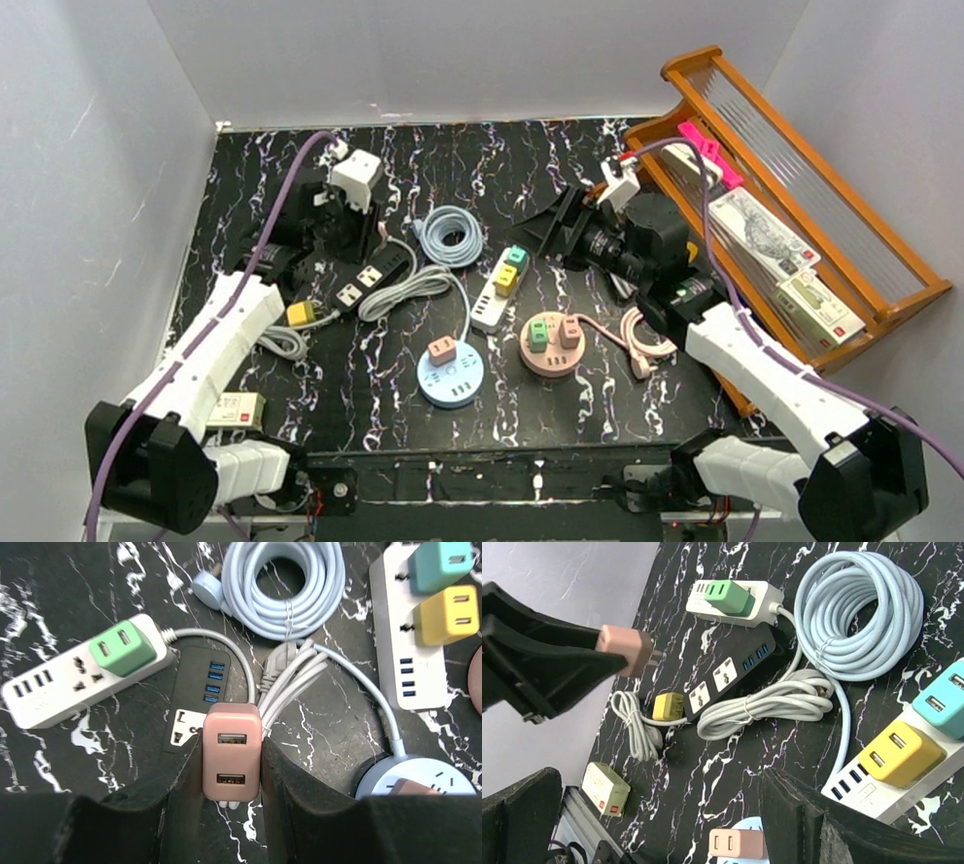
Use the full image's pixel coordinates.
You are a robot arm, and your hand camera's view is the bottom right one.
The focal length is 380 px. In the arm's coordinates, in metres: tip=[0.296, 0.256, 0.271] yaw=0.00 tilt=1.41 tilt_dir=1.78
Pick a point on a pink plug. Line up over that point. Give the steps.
Pink plug: at (623, 644)
Where the gripper would land: (922, 835)
Error right in the picture ~ -0.128 m
Error up in the picture ~ 0.165 m
Picture right, in the arm's axes = (cos(yaw), sin(yaw)) = (cos(0.00), sin(0.00)) = (1.000, 0.000)
Picture up, in the arm's axes = (-sin(yaw), cos(yaw)) = (0.000, 1.000)
Move = error right * picture right + error up * picture up = -0.128 * (1.000, 0.000) + 0.165 * (0.000, 1.000) = (-0.128, 0.165) m
Goal = tip + move = (0.296, 0.256) + (-0.128, 0.165) = (0.168, 0.421) m
Distance to move = sqrt((-0.128)**2 + 0.165**2) = 0.209 m
Lined up before the move (within 0.02 m)? 0.209 >= 0.02, so no
